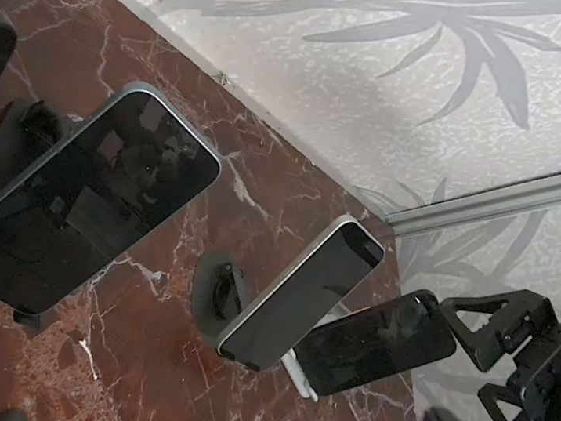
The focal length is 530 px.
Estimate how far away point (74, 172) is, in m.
0.26
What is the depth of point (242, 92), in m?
0.65
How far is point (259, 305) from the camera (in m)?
0.41
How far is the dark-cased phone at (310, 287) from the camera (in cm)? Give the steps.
Real size: about 14.5 cm
Edges: (235, 360), (367, 232)
Size in pixels = sqrt((367 - 235)^2 + (360 - 232)^2) = 184 px
Distance from the camera = focal length * real size / size in pixels = 530 * 14.5 / 184 = 41.8 cm
